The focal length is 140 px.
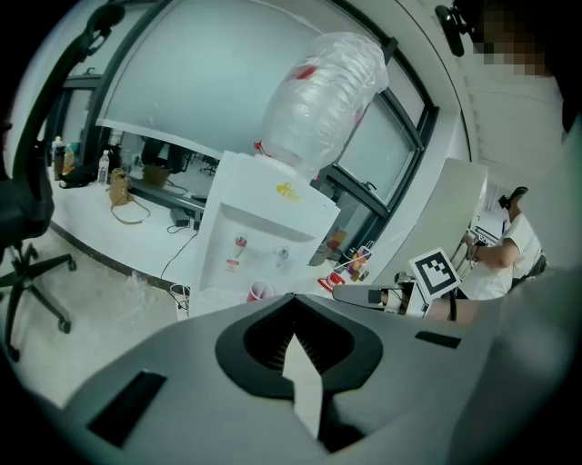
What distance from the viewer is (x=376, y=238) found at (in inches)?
51.72

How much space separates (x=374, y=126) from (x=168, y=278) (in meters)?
1.774

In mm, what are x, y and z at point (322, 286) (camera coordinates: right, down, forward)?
(163, 299, 693)

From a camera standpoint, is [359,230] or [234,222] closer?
[234,222]

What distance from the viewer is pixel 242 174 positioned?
0.801ft

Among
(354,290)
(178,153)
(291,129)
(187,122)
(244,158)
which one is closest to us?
(354,290)

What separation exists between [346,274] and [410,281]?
44.09 inches

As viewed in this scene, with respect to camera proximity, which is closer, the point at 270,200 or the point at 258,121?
the point at 270,200

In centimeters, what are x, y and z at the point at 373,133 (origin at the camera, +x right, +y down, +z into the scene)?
(66.6, -79.2, 88.9)

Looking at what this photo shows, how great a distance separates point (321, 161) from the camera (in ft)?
1.017

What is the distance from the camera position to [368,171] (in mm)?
1040

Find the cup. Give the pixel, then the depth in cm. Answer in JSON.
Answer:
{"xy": [259, 291], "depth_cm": 40.3}

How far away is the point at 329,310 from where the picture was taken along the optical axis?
0.076 meters

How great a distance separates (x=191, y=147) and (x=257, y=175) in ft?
2.549

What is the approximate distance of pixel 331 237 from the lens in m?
1.630

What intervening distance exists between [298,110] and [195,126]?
2.471 feet

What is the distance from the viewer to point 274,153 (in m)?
0.329

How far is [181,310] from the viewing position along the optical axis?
570mm
